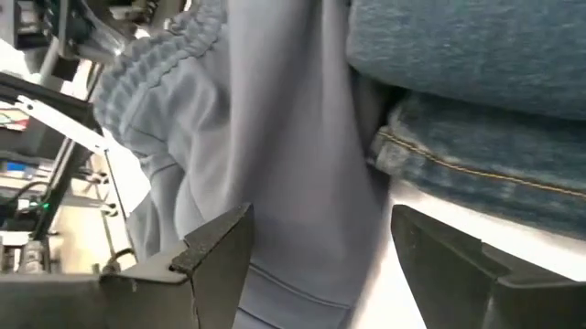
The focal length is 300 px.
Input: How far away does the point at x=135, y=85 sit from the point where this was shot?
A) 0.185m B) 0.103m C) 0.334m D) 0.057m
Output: A
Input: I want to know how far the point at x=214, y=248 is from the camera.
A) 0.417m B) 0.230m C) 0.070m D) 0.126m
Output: C
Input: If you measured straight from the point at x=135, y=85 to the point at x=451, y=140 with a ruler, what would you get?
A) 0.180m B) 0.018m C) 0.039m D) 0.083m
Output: A
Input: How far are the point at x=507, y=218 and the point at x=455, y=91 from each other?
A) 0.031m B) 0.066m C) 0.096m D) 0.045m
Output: D
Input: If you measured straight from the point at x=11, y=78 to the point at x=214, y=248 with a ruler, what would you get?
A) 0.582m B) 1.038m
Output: A
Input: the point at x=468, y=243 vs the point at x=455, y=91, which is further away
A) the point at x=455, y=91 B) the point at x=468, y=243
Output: A
